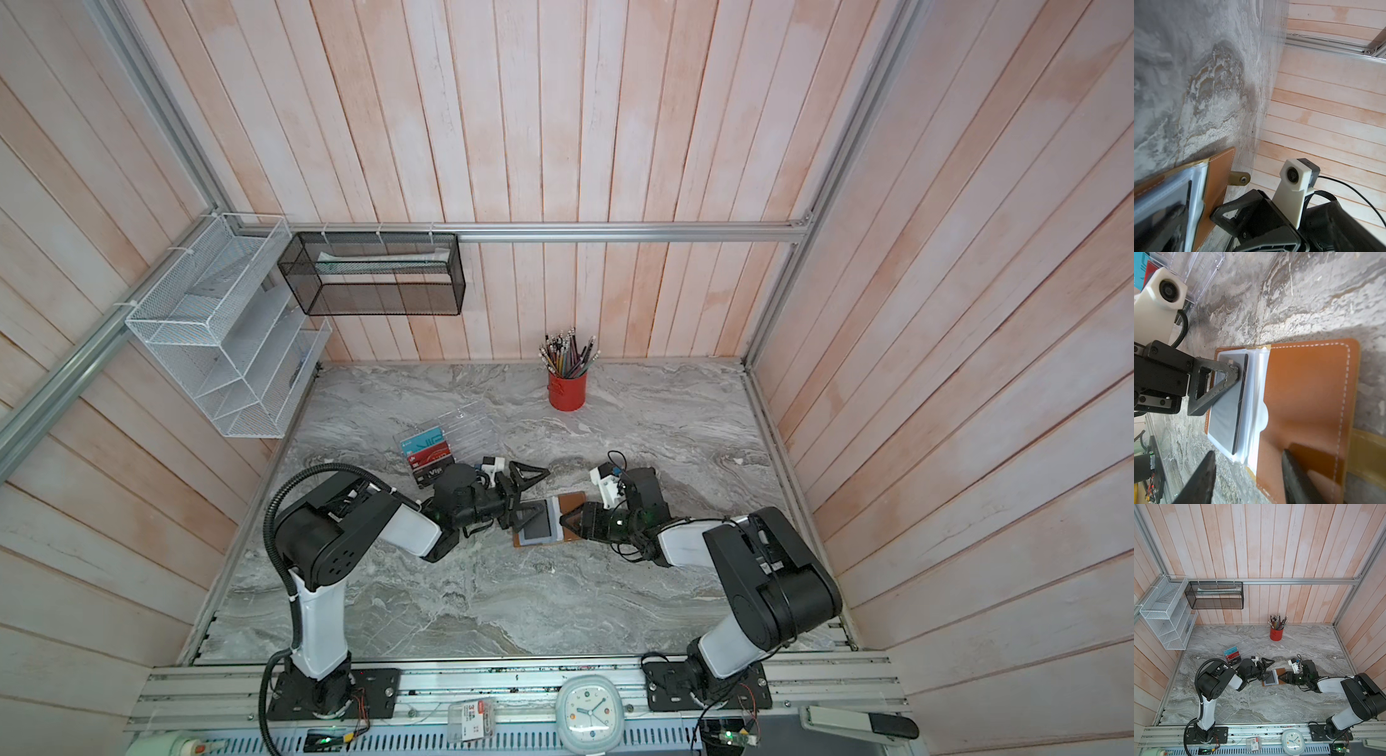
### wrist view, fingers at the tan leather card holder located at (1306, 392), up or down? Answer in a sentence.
To point straight at the tan leather card holder located at (1306, 392), the robot's hand shifts in its camera picture up.

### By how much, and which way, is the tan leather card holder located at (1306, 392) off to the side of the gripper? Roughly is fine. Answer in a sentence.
The left/right gap between the gripper fingers and the tan leather card holder located at (1306, 392) measures 36 mm right.

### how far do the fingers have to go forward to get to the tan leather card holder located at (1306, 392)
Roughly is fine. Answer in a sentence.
In the gripper's forward direction, the gap from the tips to the tan leather card holder located at (1306, 392) measures 13 mm.

